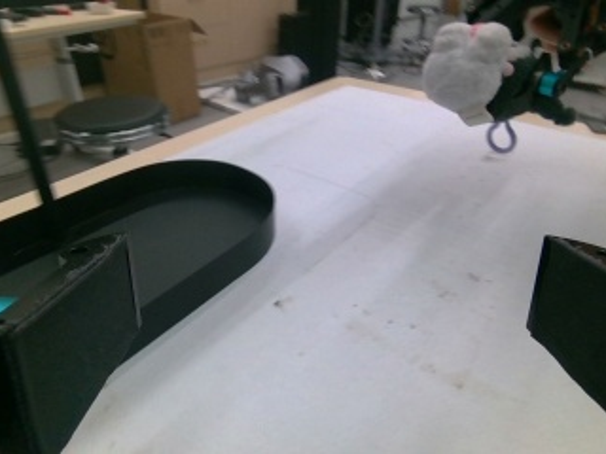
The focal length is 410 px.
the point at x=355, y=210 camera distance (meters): 0.38
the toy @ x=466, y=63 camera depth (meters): 0.25
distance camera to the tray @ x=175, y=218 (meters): 0.35
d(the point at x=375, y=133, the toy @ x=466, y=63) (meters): 0.28
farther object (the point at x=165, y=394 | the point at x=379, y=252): point at x=379, y=252
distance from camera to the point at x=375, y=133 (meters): 0.53
